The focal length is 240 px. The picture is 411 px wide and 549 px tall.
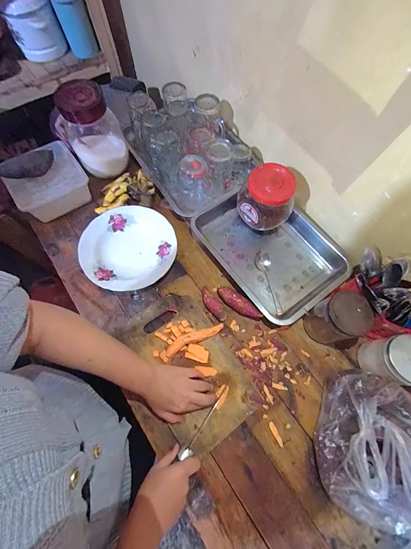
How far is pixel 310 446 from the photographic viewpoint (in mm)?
465

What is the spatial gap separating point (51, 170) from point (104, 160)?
5.07 inches

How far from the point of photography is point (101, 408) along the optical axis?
39.1 cm

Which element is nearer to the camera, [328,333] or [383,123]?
[383,123]

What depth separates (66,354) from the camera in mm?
325

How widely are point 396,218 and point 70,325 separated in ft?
1.900

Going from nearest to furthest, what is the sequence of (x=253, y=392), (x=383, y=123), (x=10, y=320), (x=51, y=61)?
(x=10, y=320) < (x=383, y=123) < (x=253, y=392) < (x=51, y=61)

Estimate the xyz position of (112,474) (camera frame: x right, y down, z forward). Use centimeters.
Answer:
(-12.6, 27.3, 33.0)

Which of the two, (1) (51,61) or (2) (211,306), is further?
(1) (51,61)

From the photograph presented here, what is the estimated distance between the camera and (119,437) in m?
0.365

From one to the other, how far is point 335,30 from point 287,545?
2.771ft

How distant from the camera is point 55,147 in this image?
2.084 ft

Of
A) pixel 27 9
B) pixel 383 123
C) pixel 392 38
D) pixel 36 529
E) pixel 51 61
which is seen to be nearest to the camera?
pixel 36 529

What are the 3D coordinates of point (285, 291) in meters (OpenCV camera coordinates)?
(0.192, 0.042, 0.581)

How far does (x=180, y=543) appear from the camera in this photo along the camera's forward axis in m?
0.969

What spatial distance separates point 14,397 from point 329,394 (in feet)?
1.680

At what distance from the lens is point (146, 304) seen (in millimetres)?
559

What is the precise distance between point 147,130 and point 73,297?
1.461 ft

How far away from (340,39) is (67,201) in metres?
0.612

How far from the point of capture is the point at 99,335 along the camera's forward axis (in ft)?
1.151

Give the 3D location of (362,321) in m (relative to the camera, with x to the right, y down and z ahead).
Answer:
(0.285, 0.085, 0.437)

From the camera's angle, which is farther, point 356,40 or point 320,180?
point 320,180

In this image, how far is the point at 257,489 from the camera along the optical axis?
44.4cm
